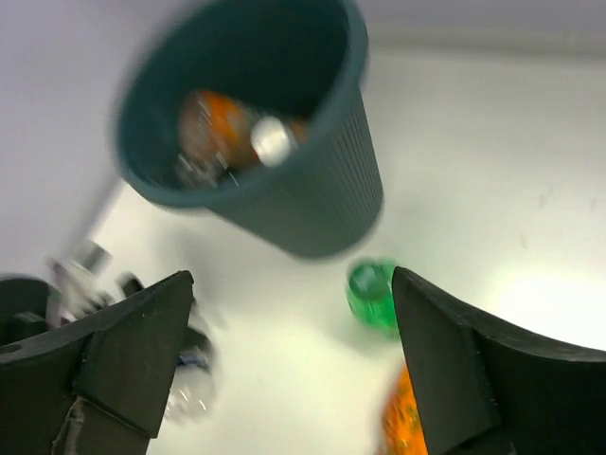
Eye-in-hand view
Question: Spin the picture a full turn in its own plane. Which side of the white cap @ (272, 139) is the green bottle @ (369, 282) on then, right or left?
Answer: right

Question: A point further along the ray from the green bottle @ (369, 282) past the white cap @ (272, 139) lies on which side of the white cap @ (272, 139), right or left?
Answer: left

